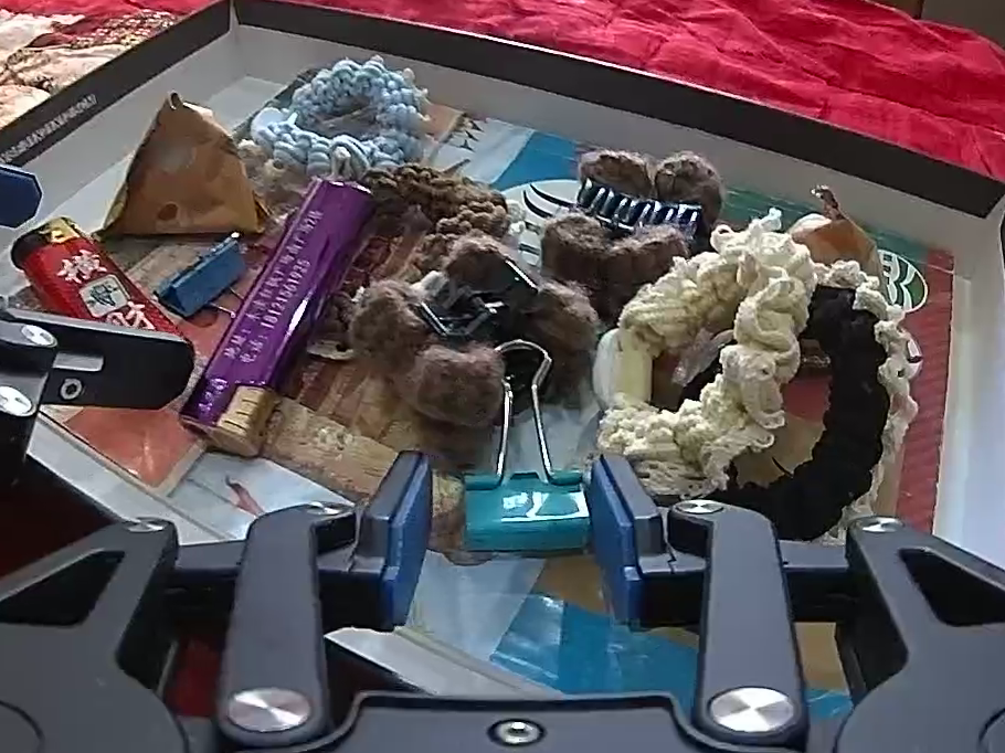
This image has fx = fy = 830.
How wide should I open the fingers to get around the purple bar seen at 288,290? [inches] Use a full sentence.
The width of the purple bar seen at 288,290 is 0.7 in.
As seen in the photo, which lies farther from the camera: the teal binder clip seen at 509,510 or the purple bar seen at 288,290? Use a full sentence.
Seen from the camera, of the teal binder clip seen at 509,510 and the purple bar seen at 288,290 the further one is the purple bar.
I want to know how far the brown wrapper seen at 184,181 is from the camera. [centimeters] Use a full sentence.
The camera is separated from the brown wrapper seen at 184,181 by 24.2 cm.
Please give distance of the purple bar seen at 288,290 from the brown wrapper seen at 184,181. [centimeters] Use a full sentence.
Between the purple bar seen at 288,290 and the brown wrapper seen at 184,181, the distance is 6.6 cm.
